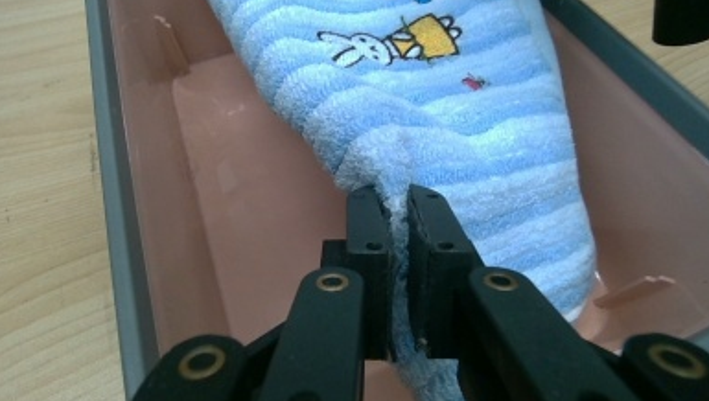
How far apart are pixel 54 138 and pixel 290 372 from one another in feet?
0.840

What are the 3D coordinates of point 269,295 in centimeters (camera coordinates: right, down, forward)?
(-4.0, 4.5, 18.8)

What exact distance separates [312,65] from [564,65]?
12.4 centimetres

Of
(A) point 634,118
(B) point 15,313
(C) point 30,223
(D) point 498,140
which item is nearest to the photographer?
(D) point 498,140

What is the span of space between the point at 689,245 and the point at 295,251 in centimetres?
16.4

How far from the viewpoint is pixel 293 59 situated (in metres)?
0.128

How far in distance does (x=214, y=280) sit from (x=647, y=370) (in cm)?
17.1

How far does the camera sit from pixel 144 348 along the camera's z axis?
0.101 meters

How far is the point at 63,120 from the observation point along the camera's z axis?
24.1 cm

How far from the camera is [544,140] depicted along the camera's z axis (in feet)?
0.434

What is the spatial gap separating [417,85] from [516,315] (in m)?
0.099

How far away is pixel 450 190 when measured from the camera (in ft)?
0.371

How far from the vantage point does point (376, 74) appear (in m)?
0.138

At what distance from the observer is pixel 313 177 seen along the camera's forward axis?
0.223m

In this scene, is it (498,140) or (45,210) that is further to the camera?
(45,210)

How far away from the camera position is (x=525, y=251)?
122mm

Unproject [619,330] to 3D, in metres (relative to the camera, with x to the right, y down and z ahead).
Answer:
(0.120, 0.059, 0.182)

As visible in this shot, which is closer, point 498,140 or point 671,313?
point 498,140

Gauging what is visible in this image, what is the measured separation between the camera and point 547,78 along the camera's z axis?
149 millimetres

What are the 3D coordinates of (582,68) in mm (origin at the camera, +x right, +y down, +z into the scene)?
(100, -57, 174)

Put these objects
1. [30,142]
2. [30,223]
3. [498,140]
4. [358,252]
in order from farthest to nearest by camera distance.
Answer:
[30,142], [30,223], [498,140], [358,252]

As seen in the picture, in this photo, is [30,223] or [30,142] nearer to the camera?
[30,223]

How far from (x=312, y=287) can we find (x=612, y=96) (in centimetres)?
16.0
